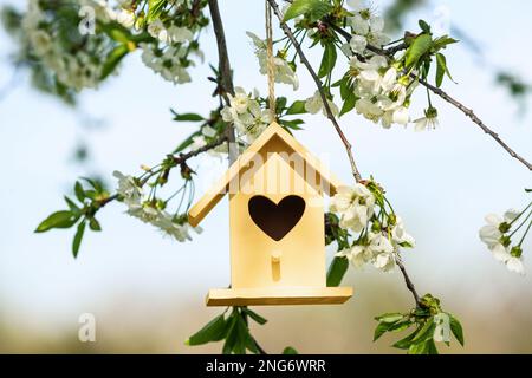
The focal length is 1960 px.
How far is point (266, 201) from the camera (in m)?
1.280
